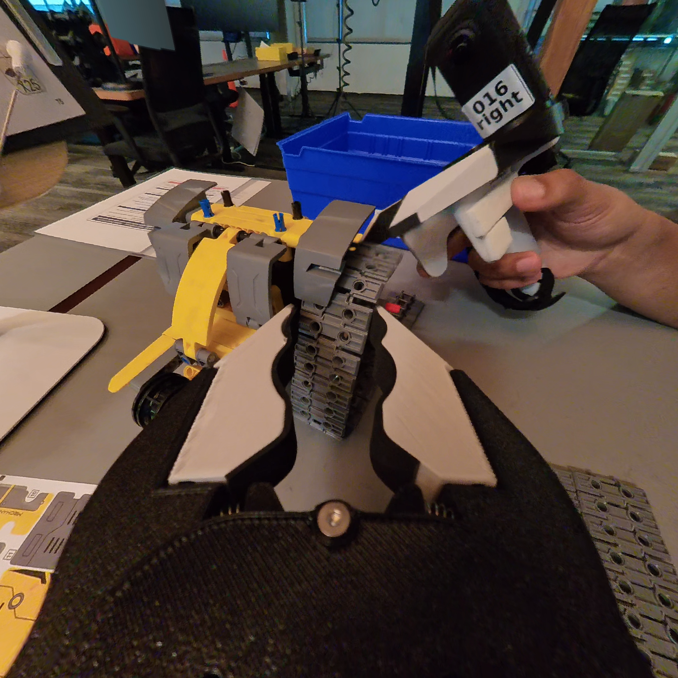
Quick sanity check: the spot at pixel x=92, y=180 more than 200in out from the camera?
no
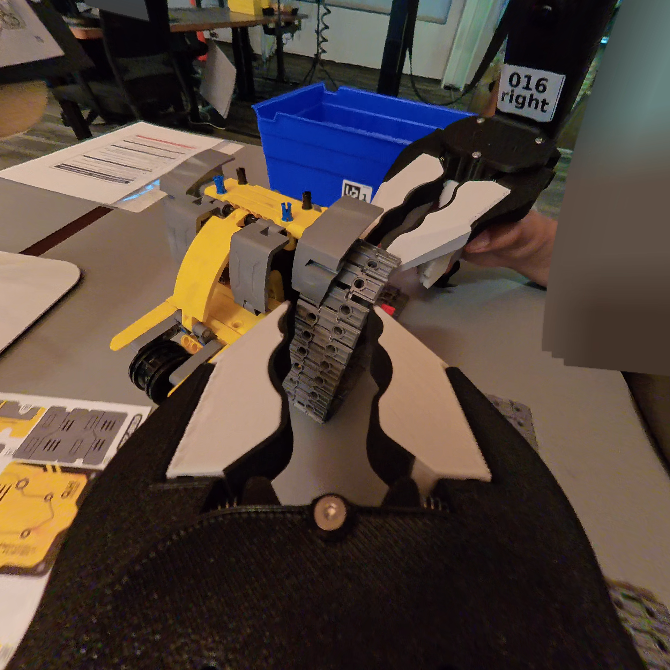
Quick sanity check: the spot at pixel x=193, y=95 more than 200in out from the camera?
no
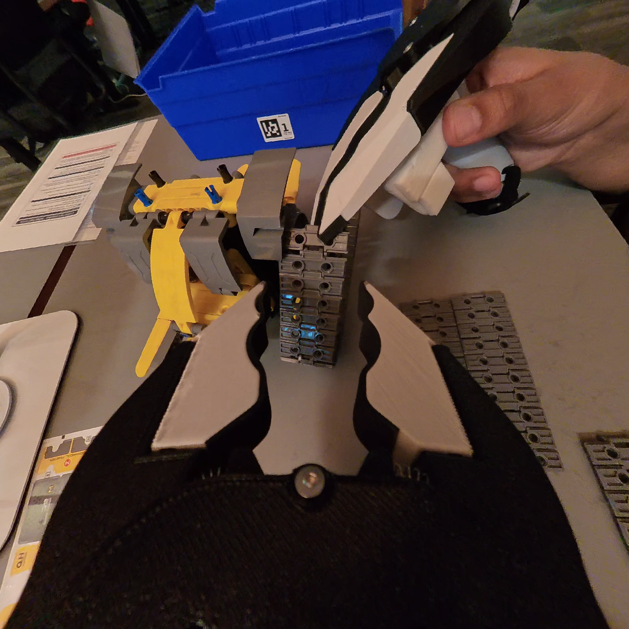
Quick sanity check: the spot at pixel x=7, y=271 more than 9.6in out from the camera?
yes
